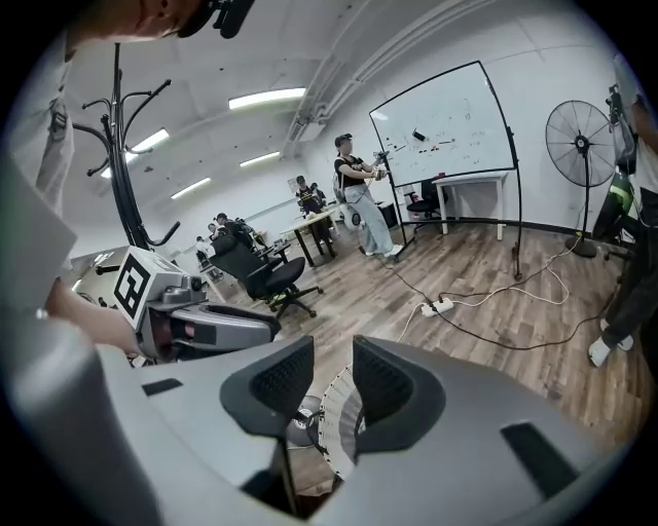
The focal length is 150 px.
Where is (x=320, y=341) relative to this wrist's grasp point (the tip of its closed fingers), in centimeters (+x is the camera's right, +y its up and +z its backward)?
(-11.0, -57.5, -105.2)

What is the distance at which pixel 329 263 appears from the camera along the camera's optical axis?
8.219 ft

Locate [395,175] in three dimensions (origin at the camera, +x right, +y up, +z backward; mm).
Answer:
(636, 927, -1460)

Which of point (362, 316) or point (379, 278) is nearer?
point (362, 316)

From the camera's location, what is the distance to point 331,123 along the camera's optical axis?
3238 mm

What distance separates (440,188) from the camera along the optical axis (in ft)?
5.59

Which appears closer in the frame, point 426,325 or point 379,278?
point 426,325

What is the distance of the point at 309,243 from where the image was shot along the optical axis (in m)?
4.07

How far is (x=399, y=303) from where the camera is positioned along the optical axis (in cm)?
121.0

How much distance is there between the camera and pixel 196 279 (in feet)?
0.53

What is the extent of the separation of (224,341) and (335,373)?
1.00 m

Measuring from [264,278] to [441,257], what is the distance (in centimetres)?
188.0

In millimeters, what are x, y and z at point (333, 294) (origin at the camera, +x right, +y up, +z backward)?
(-15, -348, -1690)

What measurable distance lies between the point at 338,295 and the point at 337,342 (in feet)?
1.98

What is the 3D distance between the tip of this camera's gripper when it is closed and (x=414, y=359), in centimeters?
6.2

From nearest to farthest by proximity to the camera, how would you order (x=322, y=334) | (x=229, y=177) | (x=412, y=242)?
(x=322, y=334), (x=412, y=242), (x=229, y=177)

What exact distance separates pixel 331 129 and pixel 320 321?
4502mm

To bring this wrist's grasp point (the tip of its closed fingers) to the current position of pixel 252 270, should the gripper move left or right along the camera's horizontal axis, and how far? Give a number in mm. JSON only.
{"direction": "left", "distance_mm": 877}

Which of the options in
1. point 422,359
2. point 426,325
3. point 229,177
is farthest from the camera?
point 229,177

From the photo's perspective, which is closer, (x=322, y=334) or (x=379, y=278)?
(x=322, y=334)

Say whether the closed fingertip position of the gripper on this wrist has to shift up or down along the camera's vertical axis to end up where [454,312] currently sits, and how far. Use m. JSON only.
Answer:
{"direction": "down", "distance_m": 0.298}

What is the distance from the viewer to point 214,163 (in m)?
3.47

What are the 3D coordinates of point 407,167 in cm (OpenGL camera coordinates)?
(71.0, 93.0, -130.8)

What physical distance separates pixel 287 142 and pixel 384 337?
512.1 centimetres

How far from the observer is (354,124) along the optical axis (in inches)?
109.16

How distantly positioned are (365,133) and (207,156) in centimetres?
404.8

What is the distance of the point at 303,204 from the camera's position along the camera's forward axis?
292.1cm
